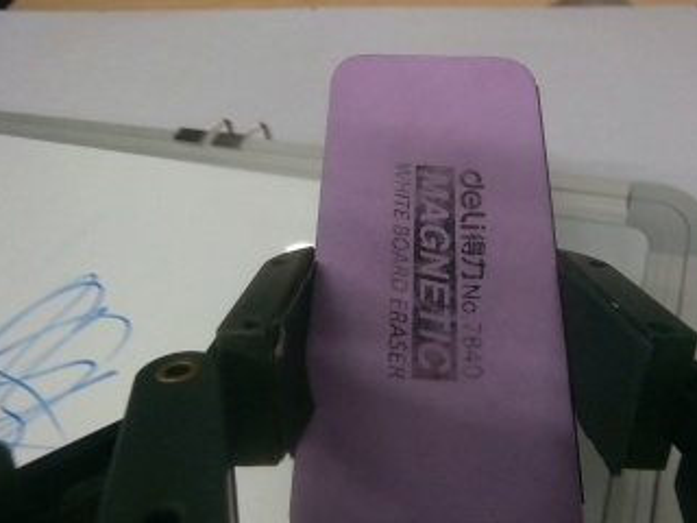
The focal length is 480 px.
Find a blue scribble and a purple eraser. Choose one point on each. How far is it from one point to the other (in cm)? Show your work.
Blue scribble: at (40, 360), depth: about 20.3 cm
Purple eraser: at (438, 441), depth: about 7.8 cm
Difference in the image plane: about 15.9 cm
Depth difference = 20.3 - 7.8 = 12.5 cm
Straight-line distance = sqrt(difference in the image plane^2 + depth difference^2) = sqrt(15.9^2 + 12.5^2) = 20.2 cm
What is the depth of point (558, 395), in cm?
8.0
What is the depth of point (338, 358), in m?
0.083
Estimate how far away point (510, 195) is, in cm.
9.1
